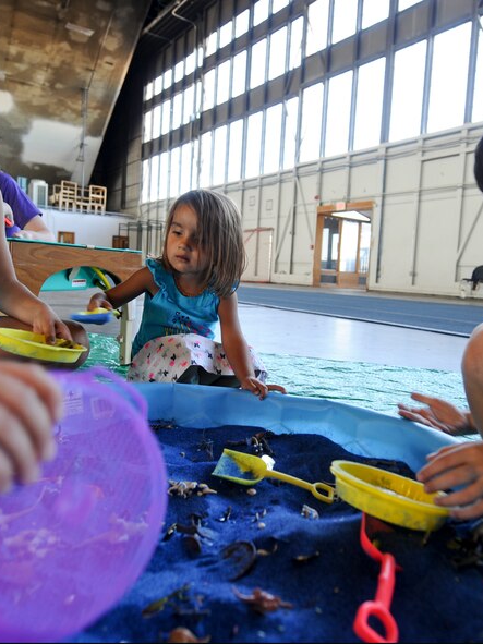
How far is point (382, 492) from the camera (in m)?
0.712
